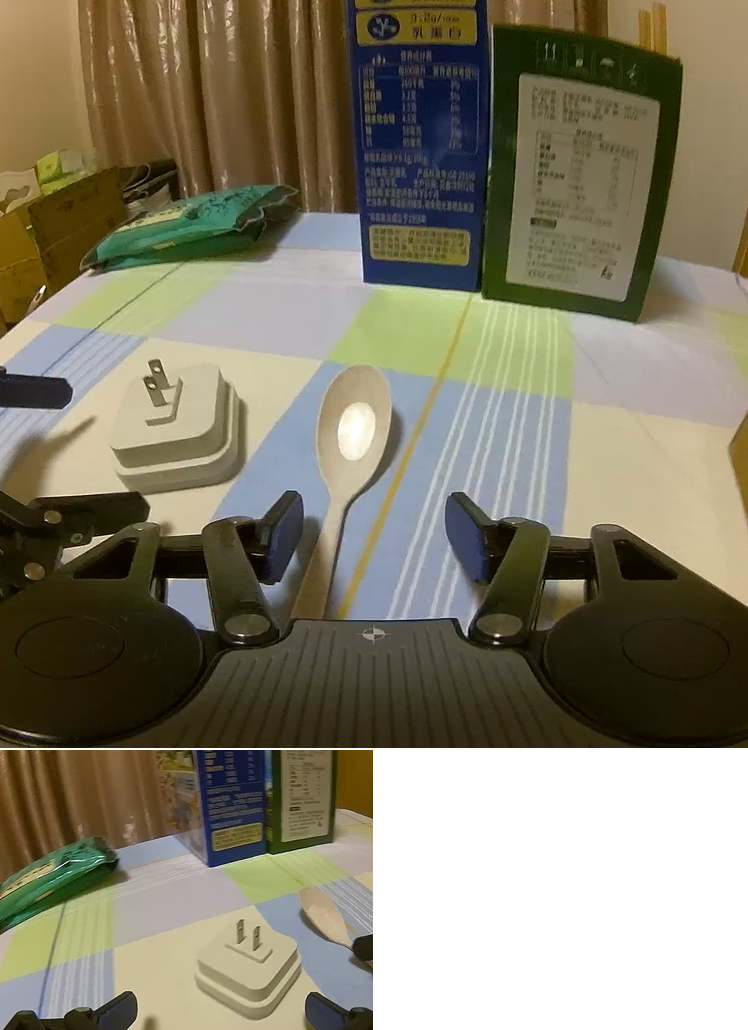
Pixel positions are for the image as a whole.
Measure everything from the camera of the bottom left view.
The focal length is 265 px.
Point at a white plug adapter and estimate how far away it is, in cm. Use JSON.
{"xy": [248, 967], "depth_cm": 16.7}
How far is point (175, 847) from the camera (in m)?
0.416
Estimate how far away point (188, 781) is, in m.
0.299
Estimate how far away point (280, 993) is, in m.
0.169
